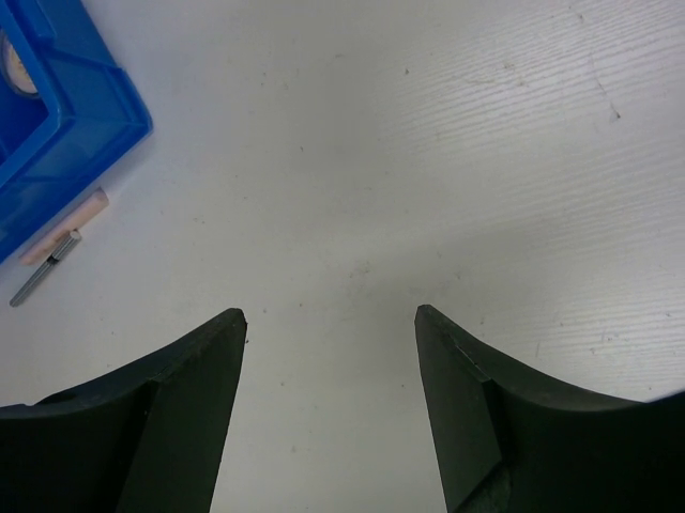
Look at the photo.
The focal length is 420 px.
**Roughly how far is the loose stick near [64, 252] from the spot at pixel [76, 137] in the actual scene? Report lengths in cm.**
15.3cm

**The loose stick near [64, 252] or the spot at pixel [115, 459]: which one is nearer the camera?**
the spot at pixel [115, 459]

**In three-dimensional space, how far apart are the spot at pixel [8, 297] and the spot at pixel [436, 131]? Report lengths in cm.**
46.2cm

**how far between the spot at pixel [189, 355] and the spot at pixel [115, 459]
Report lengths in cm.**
3.4cm

